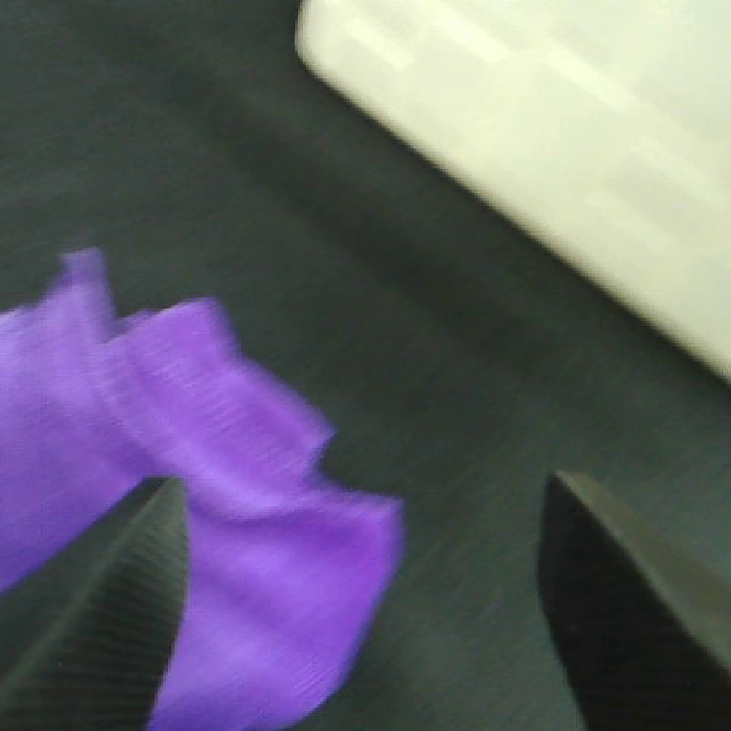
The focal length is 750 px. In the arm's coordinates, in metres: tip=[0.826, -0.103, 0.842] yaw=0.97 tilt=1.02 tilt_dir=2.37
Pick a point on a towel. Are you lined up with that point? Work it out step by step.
Towel: at (213, 457)
Where the gripper would land, going straight down: (252, 666)
Gap right in the image ≈ -0.016 m
Gap up in the image ≈ 0.057 m
Image right, in the arm's axes = (cos(yaw), sin(yaw)) = (cos(0.97), sin(0.97)) = (0.565, 0.825)
Image up, in the arm's axes = (-sin(yaw), cos(yaw)) = (-0.825, 0.565)
Move = gap right × image right + gap up × image up = -0.016 × (0.565, 0.825) + 0.057 × (-0.825, 0.565) = (-0.056, 0.019) m
New position = tip + move = (0.826, -0.103) + (-0.056, 0.019) = (0.770, -0.084) m
Length of the move = √((-0.056)² + 0.019²) = 0.059 m
Lined up (within 0.02 m)? 0.059 ≥ 0.02, so no
